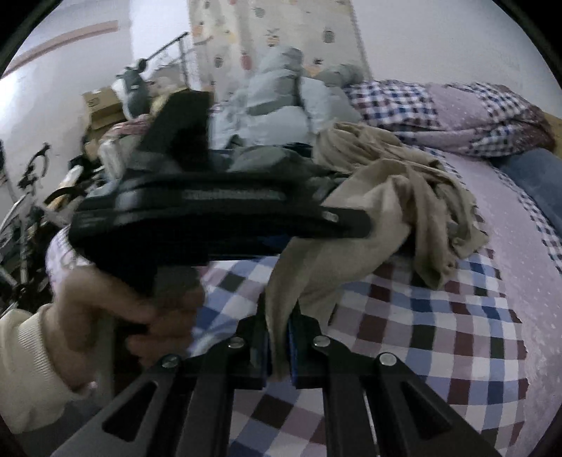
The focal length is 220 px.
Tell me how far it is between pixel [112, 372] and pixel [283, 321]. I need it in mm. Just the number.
103
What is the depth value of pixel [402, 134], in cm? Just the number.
58.9
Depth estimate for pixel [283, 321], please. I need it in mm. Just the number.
104
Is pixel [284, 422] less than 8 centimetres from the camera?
Nope.
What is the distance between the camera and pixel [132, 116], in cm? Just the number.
108.3
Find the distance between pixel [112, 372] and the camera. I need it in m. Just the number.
0.076
